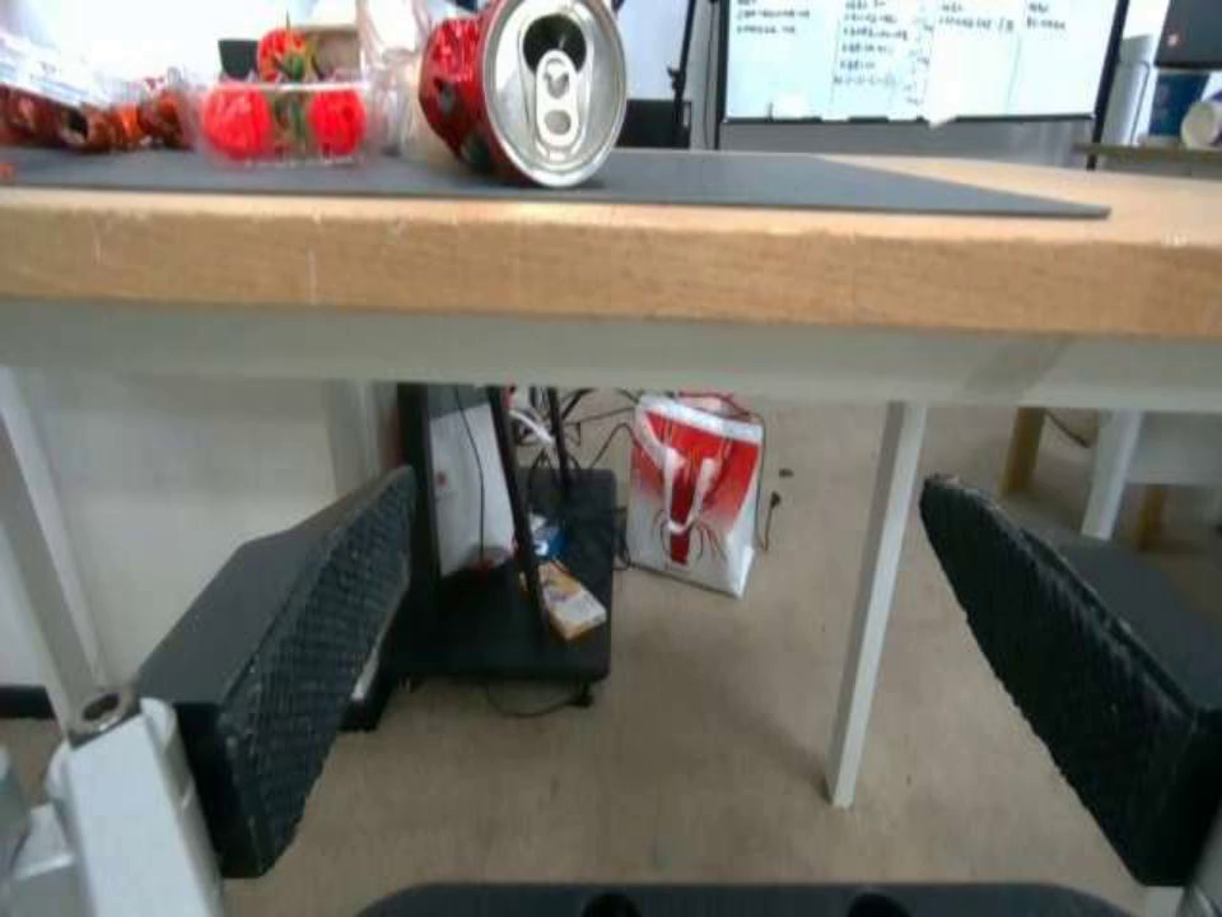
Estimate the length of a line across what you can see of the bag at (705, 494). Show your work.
Physical size ~ 28.9 cm
Edges: (630, 489), (756, 498)
Size in the image = sqrt((756 - 630)**2 + (498 - 489)**2) = 126 px
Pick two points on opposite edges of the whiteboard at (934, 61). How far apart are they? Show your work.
Physical size ~ 143.0 cm
Edges: (727, 61), (1104, 61)
Size in the image = 1104 - 727 = 377 px
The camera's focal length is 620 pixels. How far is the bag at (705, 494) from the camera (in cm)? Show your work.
Depth = focal length * physical size / size in the image = 620 * 28.9 / 126 = 142.2 cm
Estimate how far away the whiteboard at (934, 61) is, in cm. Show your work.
Depth = focal length * physical size / size in the image = 620 * 143.0 / 377 = 235.2 cm
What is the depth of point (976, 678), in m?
1.216
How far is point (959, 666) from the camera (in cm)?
124.1
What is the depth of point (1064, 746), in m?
0.086
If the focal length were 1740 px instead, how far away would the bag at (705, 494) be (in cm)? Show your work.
Depth = focal length * physical size / size in the image = 1740 * 28.9 / 126 = 399.1 cm
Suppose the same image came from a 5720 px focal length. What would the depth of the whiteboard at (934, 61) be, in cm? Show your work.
Depth = focal length * physical size / size in the image = 5720 * 143.0 / 377 = 2169.7 cm
